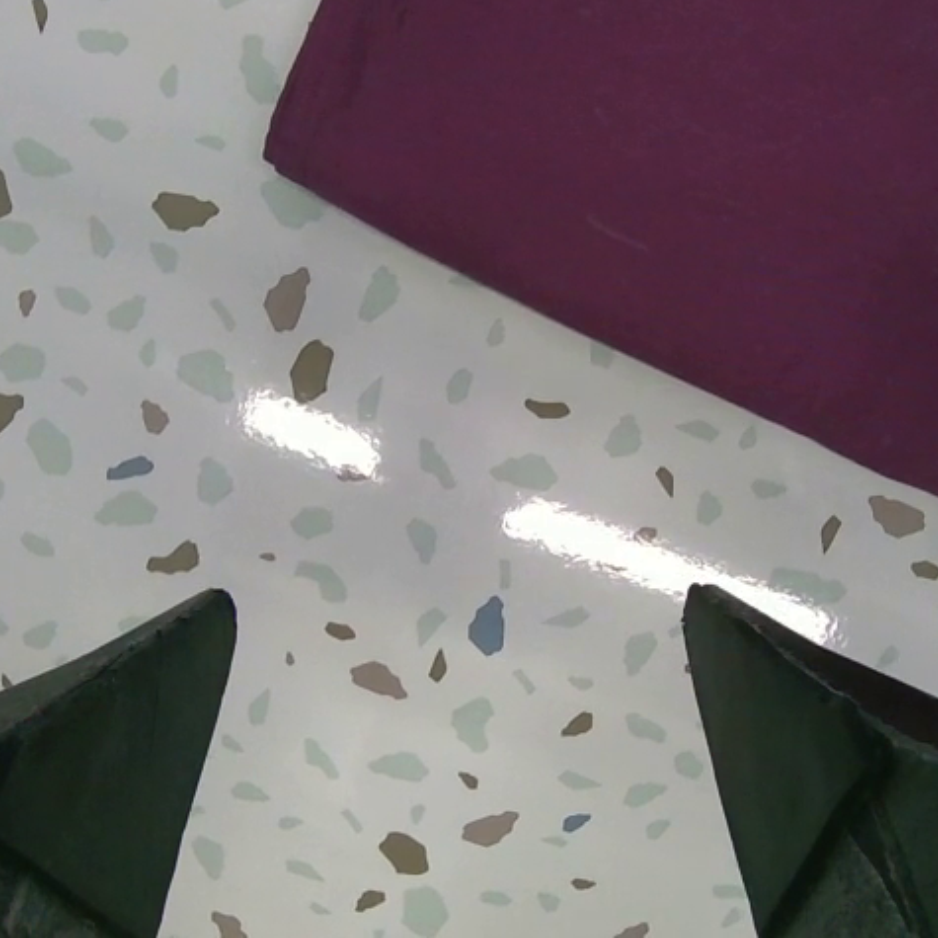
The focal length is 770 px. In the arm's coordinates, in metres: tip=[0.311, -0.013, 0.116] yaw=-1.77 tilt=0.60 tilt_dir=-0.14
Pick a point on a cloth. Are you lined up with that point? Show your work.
Cloth: pixel (747, 210)
Spot straight below the gripper: (485, 469)
Error right in the picture ≈ 0.076 m
Error up in the picture ≈ 0.080 m
Picture right, in the arm's axes = (cos(yaw), sin(yaw)) = (cos(-1.77), sin(-1.77)) = (-0.198, -0.980)
Picture up, in the arm's axes = (-sin(yaw), cos(yaw)) = (0.980, -0.198)
Move = error right · picture right + error up · picture up = 0.076 · (-0.198, -0.980) + 0.080 · (0.980, -0.198) = (0.063, -0.090) m
Target = tip + move = (0.311, -0.013) + (0.063, -0.090) = (0.374, -0.103) m
Distance to move = √(0.063² + (-0.090)²) = 0.110 m
Lined up (within 0.02 m)? 0.110 ≥ 0.02, so no
